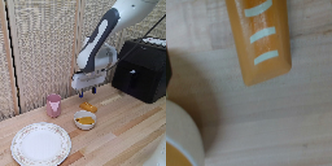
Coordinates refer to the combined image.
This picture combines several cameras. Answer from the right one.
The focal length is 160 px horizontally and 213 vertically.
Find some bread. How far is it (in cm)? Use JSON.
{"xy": [262, 39], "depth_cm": 12.5}
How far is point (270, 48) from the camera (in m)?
0.128
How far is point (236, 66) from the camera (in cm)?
15.9
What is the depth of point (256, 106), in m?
0.179
